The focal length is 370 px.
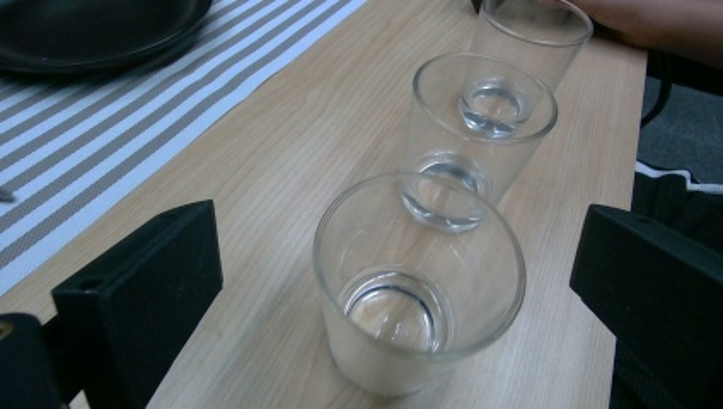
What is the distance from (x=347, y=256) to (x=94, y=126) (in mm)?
231

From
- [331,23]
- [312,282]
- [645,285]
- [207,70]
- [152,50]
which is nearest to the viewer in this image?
[645,285]

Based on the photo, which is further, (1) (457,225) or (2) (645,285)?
(1) (457,225)

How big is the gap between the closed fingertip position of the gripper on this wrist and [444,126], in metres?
0.077

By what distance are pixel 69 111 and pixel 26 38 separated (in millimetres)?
112

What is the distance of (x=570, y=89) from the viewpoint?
337 millimetres

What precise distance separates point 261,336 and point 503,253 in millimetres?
128

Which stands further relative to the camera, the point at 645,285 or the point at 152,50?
the point at 152,50

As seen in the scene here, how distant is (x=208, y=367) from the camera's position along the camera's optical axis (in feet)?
0.593

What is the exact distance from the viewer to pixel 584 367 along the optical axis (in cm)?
19.2

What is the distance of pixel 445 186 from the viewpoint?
14.8 centimetres

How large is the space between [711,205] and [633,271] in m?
0.316

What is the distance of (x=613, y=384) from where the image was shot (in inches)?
7.77

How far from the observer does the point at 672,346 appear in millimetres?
68

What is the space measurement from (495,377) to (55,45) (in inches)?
16.74

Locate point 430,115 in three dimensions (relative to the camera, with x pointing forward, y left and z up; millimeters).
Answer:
(174, -32, 42)

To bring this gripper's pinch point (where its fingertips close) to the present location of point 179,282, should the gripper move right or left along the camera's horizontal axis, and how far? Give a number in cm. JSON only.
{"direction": "left", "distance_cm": 4.6}

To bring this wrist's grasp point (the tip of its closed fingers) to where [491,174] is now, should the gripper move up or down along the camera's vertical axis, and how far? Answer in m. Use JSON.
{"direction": "up", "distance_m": 0.023}

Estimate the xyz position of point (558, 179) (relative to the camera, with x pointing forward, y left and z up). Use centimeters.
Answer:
(27.0, -14.4, 1.8)

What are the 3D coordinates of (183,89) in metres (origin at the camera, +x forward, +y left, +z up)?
(0.302, 0.146, 0.095)

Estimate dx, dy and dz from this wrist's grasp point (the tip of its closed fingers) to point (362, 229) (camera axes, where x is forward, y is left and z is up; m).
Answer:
(0.048, 0.009, -0.003)

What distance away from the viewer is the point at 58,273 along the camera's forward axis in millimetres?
204

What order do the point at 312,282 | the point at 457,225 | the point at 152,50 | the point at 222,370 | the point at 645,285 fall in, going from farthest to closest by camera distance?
the point at 152,50
the point at 312,282
the point at 222,370
the point at 457,225
the point at 645,285

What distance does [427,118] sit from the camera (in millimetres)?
177

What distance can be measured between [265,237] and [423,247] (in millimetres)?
101

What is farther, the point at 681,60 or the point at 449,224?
the point at 681,60

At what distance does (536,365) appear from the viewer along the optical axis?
192 millimetres
